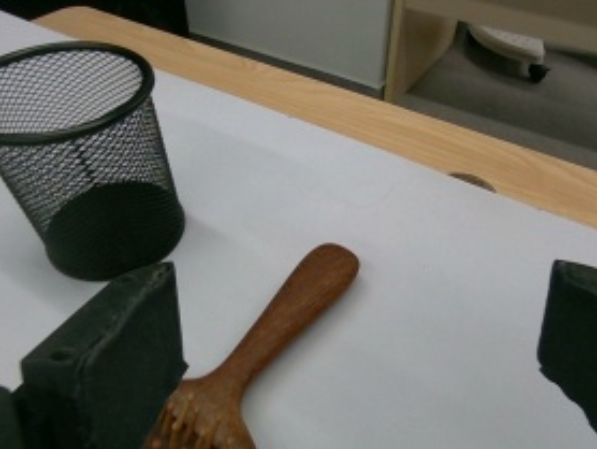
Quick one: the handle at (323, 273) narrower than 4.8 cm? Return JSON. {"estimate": true}
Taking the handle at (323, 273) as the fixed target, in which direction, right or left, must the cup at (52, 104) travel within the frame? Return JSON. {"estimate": "right"}
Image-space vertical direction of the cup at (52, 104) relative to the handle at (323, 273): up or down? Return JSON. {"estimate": "up"}
